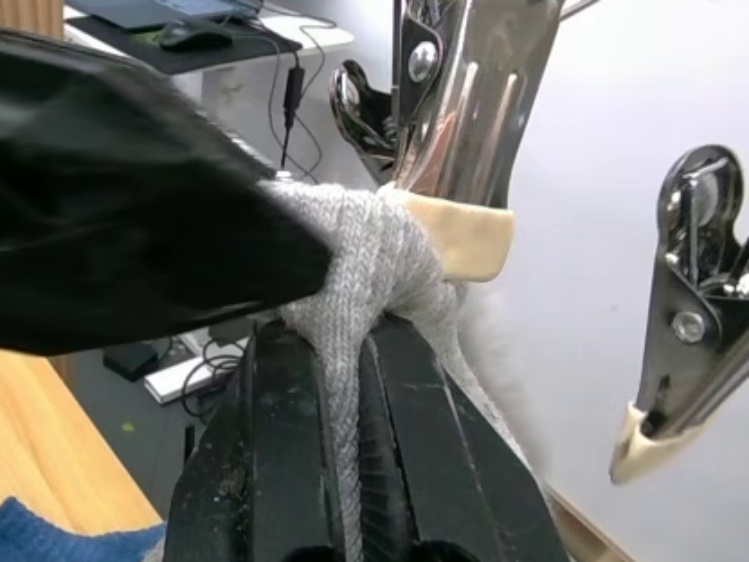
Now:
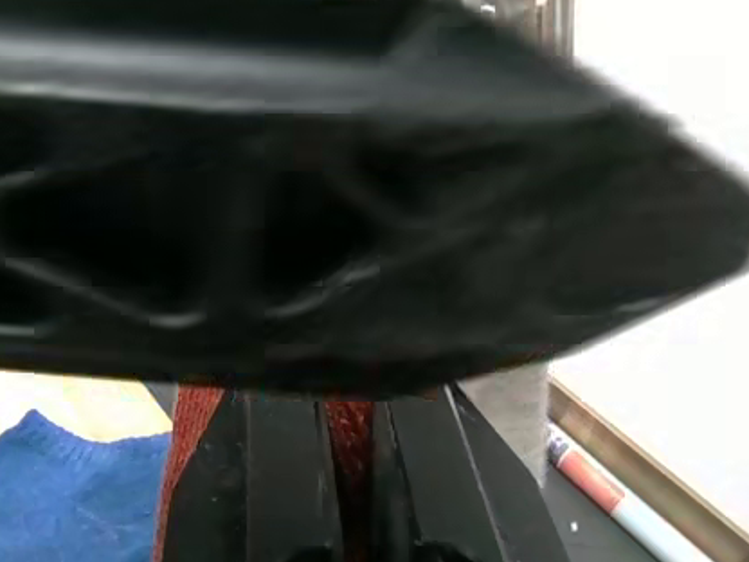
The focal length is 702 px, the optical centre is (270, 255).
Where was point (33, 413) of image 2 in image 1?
[11, 501]
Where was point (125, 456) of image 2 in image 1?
[110, 553]
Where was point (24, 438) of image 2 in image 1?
[1, 529]
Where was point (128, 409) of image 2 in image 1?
[112, 499]
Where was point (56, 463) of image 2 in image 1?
[36, 559]
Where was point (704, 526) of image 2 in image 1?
out of view
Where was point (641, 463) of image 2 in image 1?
[592, 539]
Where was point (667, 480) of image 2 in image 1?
[616, 556]
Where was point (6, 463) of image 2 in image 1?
out of view
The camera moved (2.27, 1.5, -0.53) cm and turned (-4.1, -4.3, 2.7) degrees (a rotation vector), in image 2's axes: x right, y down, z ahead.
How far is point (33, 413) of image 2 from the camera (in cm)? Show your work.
Match in image 1: (11, 501)
Lens distortion: small
Corrected for the turn = (11, 501) rotated by (4.1, 4.3, -2.7) degrees = (84, 451)
Parallax in x = 84 - 33 = 51 px
Pixels from centre = 84 - 270 = -186 px
Depth = (focal length × move right - pixels from centre × move ahead) / parallax = (702 × 2.27 - (-186) × (-0.53)) / 51 = (1593.54 - 98.58) / 51 = 1494.96 / 51 = 29.3 cm
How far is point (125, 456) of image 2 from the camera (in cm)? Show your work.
Match in image 1: (110, 553)
Lens distortion: small
Corrected for the turn = (110, 553) rotated by (4.1, 4.3, -2.7) degrees = (181, 498)
Parallax in x = 181 - 125 = 56 px
Pixels from centre = 181 - 270 = -89 px
Depth = (focal length × move right - pixels from centre × move ahead) / parallax = (702 × 2.27 - (-89) × (-0.53)) / 56 = (1593.54 - 47.17) / 56 = 1546.37 / 56 = 27.6 cm
